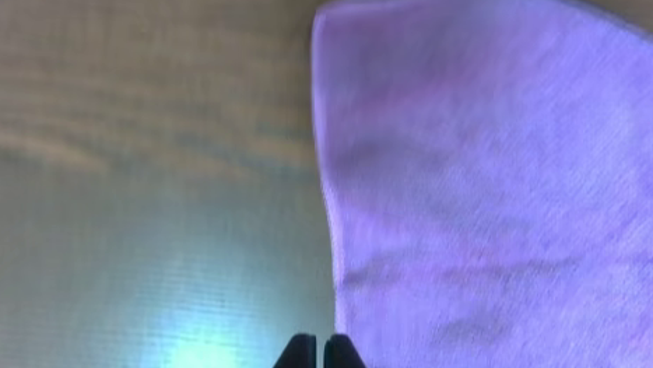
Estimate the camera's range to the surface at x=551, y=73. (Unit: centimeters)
~22.7 centimeters.
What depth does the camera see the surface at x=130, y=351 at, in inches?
~8.7 inches.
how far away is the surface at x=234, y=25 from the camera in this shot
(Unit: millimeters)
~224 millimeters.
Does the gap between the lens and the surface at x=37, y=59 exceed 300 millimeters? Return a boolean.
False
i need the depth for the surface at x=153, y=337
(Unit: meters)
~0.222 meters.
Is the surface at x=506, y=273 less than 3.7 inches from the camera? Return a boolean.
False
